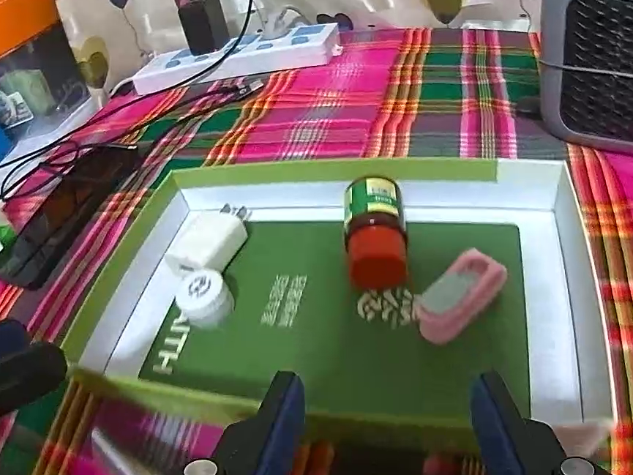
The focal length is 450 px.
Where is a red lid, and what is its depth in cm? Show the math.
Pixel: (377, 252)
Opposite edges: (374, 225), (378, 289)
Apparent size = √((378 - 374)² + (289 - 225)²) = 64 px
True size ≈ 3.0 cm
Distance = focal length · true size / apparent size = 450 · 3.0 / 64 = 21.1 cm
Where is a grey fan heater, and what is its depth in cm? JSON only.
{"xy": [625, 31], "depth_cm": 21.6}
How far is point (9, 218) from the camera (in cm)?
32.8
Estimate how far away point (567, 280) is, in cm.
21.1
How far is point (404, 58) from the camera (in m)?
0.422
